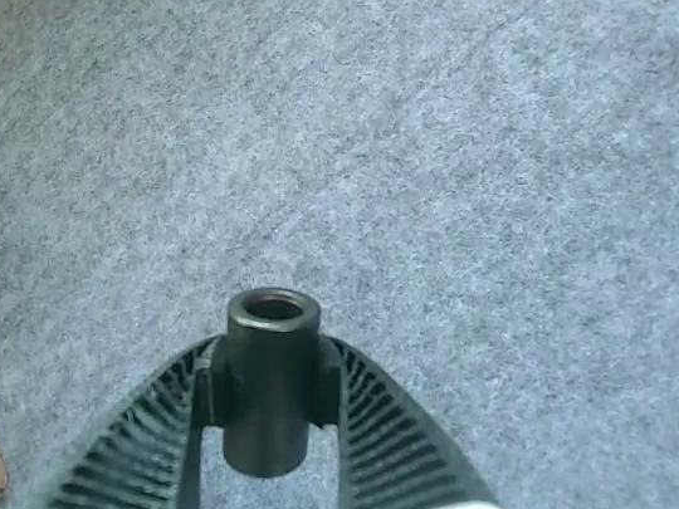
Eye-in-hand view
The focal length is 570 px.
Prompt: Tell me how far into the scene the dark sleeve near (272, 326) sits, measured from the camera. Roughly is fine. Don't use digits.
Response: Eleven centimetres

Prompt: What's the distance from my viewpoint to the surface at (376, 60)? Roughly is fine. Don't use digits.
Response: Twenty-two centimetres

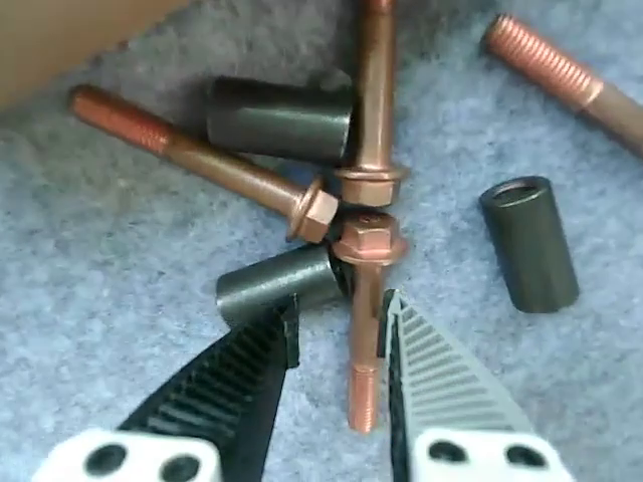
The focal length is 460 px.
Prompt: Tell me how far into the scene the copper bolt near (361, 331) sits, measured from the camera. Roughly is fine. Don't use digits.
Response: Twelve centimetres

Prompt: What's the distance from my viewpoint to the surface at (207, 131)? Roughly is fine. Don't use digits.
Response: Eleven centimetres

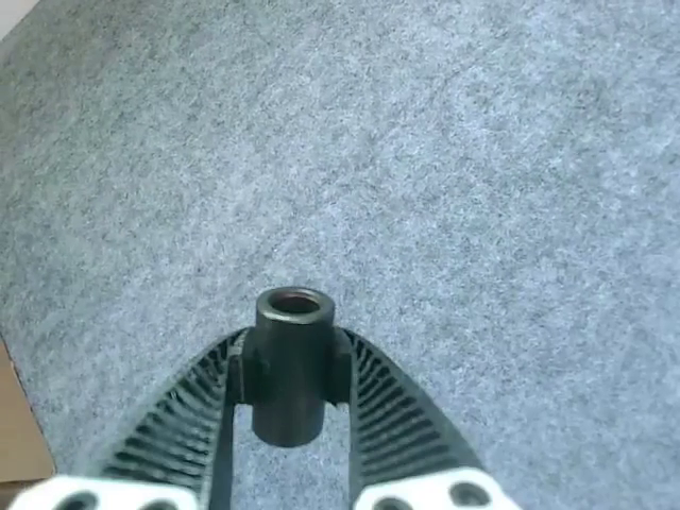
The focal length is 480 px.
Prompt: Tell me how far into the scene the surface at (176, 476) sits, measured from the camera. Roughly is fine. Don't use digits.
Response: Eight centimetres

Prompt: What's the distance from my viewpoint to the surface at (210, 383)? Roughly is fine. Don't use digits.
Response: Ten centimetres

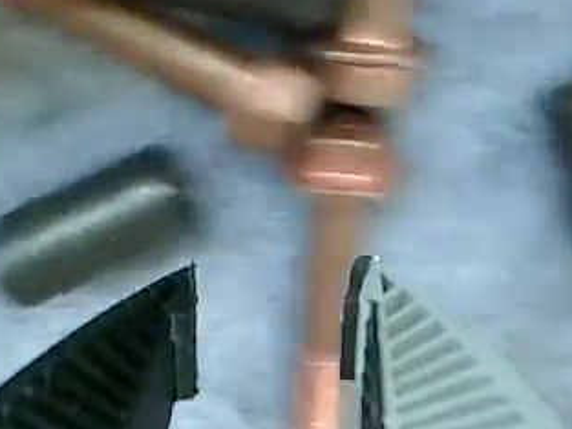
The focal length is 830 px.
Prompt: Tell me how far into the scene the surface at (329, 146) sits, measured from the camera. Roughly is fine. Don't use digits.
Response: Twelve centimetres

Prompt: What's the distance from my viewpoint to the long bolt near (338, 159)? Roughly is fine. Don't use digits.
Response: Twelve centimetres

